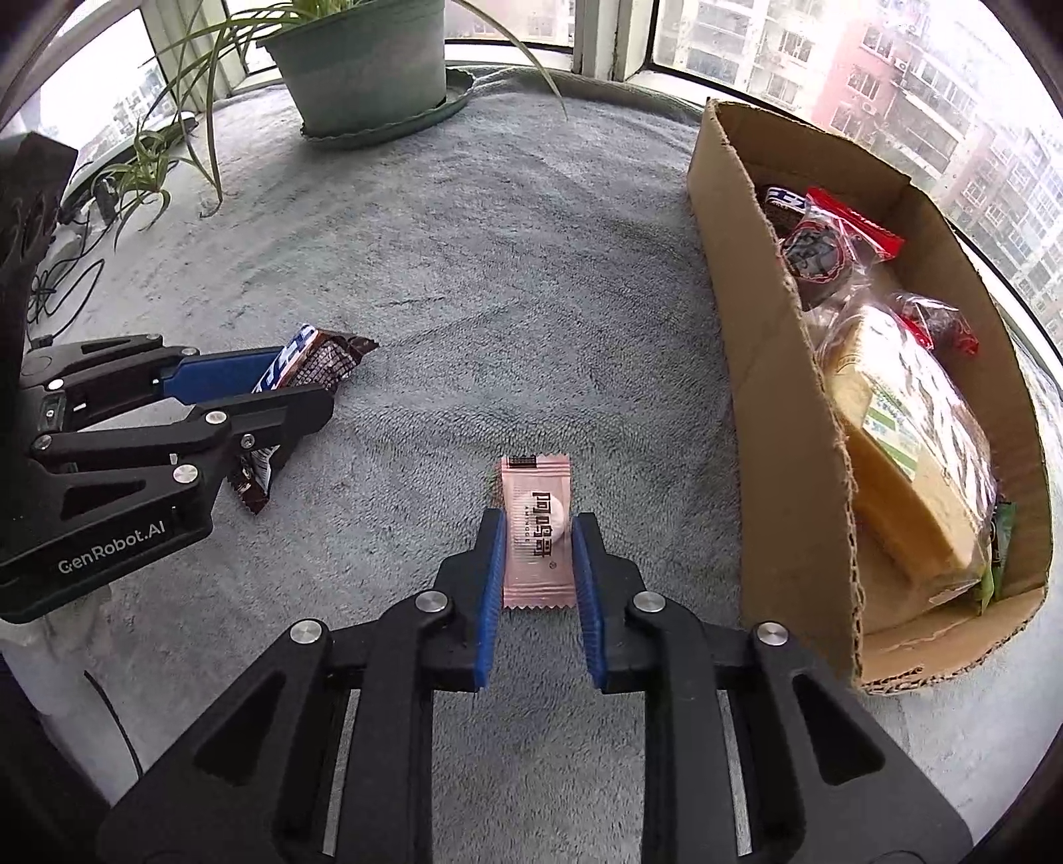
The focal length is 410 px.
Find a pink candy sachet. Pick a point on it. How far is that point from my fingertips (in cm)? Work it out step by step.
Where the fingertips would meet: at (537, 533), depth ≈ 12.9 cm
Pink candy sachet: at (537, 484), depth ≈ 13.1 cm
Forward = object depth - fingertip depth = 13.1 - 12.9 = 0.2 cm
Right of the fingertips ≈ 0.0 cm
Down from the fingertips ≈ -1.6 cm
Straight-line distance = √(forward² + right² + down²) = √(0.2² + 0.0² + (-1.6)²) = 1.6 cm
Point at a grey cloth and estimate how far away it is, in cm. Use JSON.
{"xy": [518, 256], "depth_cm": 17.8}
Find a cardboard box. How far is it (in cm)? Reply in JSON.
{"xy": [817, 574], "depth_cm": 7.5}
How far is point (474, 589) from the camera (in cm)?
8.3
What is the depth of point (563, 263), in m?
0.17
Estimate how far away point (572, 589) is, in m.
0.12
